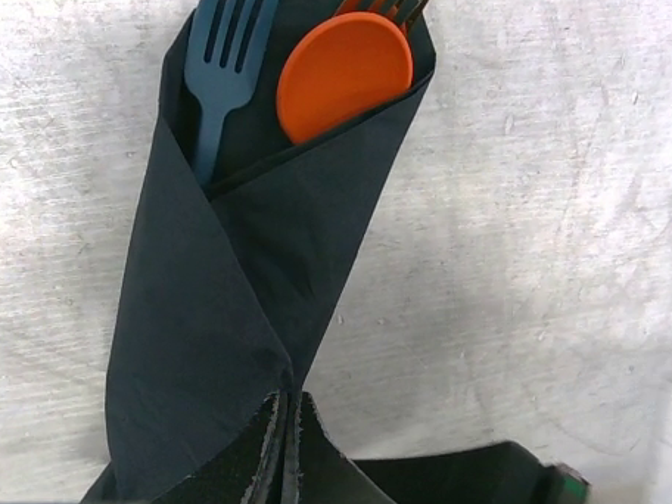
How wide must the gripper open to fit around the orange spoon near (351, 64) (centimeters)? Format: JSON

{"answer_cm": 2.8}

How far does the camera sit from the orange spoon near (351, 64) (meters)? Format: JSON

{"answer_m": 0.169}

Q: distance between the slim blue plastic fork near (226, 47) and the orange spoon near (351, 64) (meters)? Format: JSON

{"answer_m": 0.037}

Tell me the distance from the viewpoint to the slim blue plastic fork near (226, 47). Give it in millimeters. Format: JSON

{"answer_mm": 168}

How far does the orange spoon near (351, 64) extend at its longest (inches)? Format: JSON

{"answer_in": 1.6}

